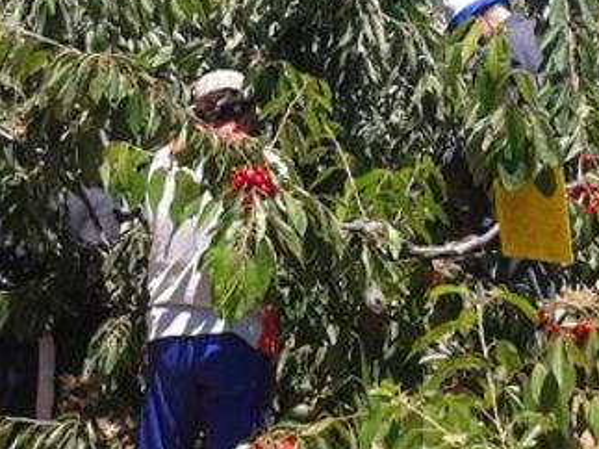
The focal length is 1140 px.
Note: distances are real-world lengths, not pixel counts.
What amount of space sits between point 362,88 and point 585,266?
2.50ft

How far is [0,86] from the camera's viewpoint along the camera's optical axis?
3.38 metres

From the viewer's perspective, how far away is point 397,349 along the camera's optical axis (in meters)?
2.69

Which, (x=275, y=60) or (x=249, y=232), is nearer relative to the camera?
(x=249, y=232)

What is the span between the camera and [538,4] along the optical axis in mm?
2629

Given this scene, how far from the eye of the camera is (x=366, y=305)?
8.48 ft

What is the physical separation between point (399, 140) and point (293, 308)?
2.32ft

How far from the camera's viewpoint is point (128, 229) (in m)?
3.24

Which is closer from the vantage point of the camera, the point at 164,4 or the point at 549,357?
the point at 549,357

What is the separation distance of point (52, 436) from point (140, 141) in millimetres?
1081

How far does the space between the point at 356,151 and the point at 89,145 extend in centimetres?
81

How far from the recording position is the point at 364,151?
3.16 metres

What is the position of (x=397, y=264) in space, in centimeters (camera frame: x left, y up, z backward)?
(-22, -9, -261)

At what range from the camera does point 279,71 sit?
2902 mm

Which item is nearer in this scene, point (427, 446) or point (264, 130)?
point (427, 446)

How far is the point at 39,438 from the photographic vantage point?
10.4ft

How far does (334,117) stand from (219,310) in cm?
127

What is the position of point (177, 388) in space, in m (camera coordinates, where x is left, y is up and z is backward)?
(0.31, -0.42, -2.88)

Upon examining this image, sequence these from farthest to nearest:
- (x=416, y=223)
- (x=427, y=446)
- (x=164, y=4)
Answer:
1. (x=164, y=4)
2. (x=416, y=223)
3. (x=427, y=446)

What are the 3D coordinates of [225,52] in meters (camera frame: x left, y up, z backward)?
(0.21, 0.48, -3.16)

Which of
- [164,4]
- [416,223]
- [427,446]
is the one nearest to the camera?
[427,446]

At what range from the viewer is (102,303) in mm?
3521

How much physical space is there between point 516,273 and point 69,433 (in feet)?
4.32
